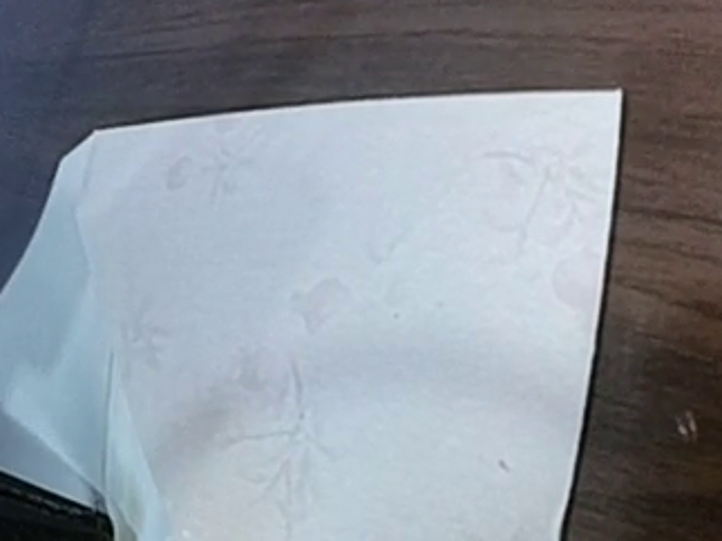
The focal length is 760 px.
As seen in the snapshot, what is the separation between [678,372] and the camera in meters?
0.09

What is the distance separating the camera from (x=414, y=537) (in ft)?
0.34

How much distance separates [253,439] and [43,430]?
69mm

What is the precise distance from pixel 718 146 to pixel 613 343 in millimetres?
29

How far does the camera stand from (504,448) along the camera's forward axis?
0.10 m

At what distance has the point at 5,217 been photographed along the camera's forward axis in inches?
7.65

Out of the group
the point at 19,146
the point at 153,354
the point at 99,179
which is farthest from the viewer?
the point at 19,146

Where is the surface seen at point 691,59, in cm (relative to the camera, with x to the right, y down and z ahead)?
(4.4, -2.9, 9.2)

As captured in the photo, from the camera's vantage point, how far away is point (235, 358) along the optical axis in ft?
0.42

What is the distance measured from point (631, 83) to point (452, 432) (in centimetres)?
5.4

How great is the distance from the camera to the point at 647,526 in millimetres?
85

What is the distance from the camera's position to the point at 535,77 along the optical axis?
10.5 cm

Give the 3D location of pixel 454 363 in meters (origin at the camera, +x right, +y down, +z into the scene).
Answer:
(0.013, 0.013, 0.104)

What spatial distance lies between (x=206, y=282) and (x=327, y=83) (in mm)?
42

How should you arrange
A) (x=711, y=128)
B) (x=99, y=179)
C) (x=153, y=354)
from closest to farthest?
(x=711, y=128)
(x=153, y=354)
(x=99, y=179)

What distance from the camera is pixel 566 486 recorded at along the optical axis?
91mm

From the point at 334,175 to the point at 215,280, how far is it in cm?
3.0

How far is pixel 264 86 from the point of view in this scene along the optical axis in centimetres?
13.9

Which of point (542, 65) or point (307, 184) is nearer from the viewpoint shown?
point (542, 65)

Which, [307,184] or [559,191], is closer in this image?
[559,191]

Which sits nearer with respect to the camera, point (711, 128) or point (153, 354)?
point (711, 128)

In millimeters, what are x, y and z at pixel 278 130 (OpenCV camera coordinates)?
(-15, -25, 134)
